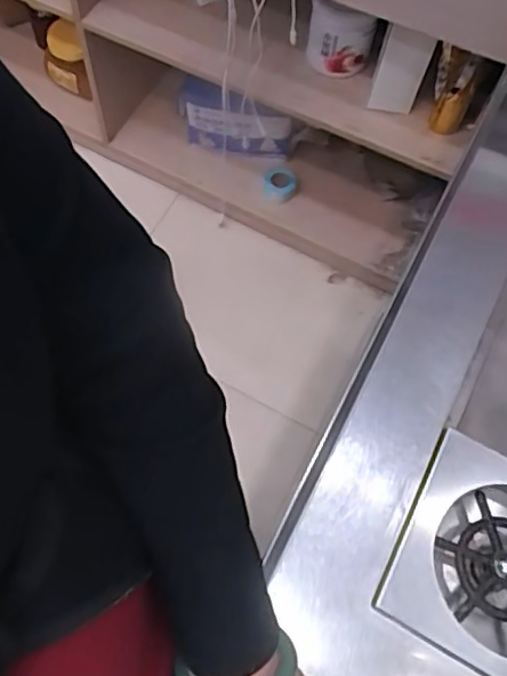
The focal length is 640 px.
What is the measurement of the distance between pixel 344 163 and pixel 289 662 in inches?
43.92

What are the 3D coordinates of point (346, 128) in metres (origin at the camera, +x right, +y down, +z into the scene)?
(0.150, -0.339, 1.024)

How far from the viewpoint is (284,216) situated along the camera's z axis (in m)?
1.334

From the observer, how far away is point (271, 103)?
103.8 cm

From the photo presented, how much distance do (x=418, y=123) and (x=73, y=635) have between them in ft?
3.036

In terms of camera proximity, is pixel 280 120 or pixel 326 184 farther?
pixel 326 184

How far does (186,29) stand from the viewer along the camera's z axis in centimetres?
102.9

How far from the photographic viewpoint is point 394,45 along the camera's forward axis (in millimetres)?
901

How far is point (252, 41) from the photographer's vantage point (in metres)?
1.028

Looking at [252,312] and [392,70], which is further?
[252,312]

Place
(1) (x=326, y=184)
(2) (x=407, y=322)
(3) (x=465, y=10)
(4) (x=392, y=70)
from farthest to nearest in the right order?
1. (1) (x=326, y=184)
2. (4) (x=392, y=70)
3. (3) (x=465, y=10)
4. (2) (x=407, y=322)

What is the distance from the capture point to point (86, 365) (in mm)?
311

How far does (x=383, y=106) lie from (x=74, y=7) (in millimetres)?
591

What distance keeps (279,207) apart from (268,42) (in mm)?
351

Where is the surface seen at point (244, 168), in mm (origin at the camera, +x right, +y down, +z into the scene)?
(-18, -356, 1318)

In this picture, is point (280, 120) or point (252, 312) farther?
point (252, 312)

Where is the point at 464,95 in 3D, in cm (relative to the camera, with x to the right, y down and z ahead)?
(31.1, -36.0, 95.0)

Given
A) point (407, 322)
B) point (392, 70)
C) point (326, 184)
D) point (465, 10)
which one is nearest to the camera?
point (407, 322)

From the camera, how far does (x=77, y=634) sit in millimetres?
281

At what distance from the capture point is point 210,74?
3.305ft

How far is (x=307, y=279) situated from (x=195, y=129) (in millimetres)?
394

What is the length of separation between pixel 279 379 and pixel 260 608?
1.067m

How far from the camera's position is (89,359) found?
0.310m
